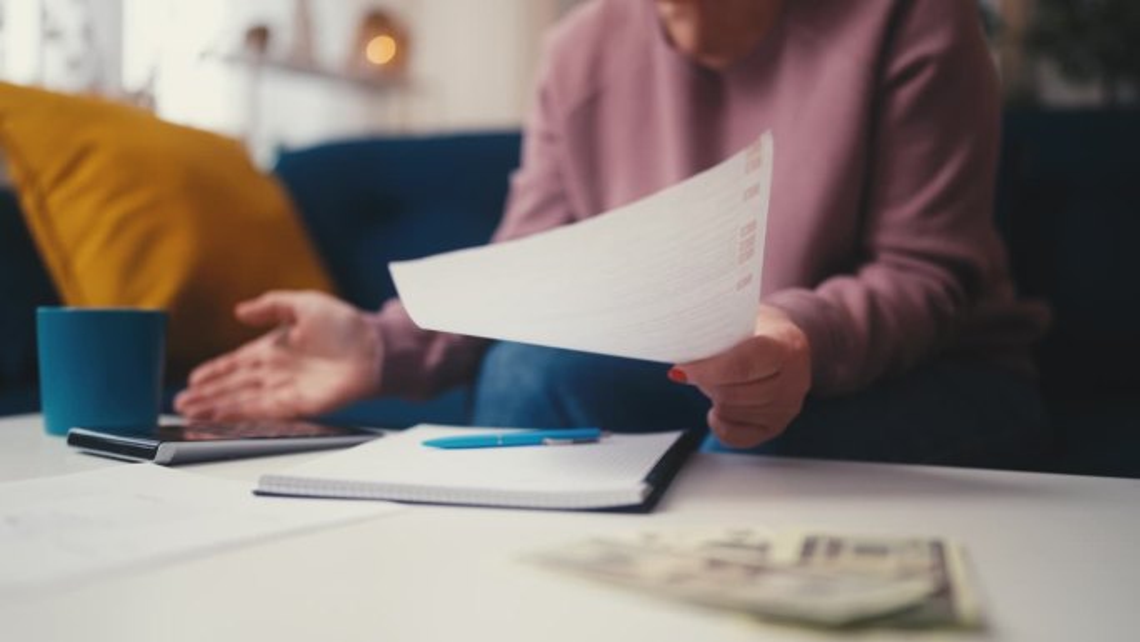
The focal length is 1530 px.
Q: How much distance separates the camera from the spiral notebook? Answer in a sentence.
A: The spiral notebook appears at a camera distance of 759 mm.
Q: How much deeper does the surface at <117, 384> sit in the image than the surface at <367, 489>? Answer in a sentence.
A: The range offset of the surface at <117, 384> beyond the surface at <367, 489> is 211 mm.
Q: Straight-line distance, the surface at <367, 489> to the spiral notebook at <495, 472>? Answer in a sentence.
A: The real-world distance between the surface at <367, 489> and the spiral notebook at <495, 472> is approximately 67 mm.
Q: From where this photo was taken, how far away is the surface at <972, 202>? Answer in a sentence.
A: Seen from the camera, the surface at <972, 202> lies at a depth of 1029 mm.
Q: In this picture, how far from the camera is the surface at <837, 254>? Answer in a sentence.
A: The distance from the camera to the surface at <837, 254> is 1073 mm.
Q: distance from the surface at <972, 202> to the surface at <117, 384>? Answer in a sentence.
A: From the surface at <972, 202> to the surface at <117, 384> it is 569 mm.
